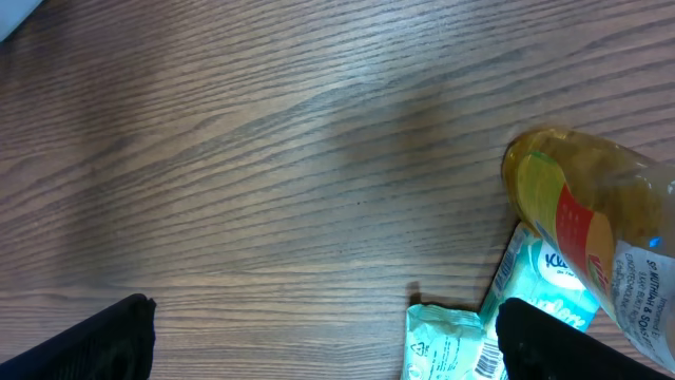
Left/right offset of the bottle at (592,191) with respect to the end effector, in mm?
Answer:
87 millimetres right
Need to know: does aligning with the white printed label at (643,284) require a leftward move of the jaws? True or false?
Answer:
false
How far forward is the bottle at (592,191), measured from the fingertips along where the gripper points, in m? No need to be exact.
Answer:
0.03 metres
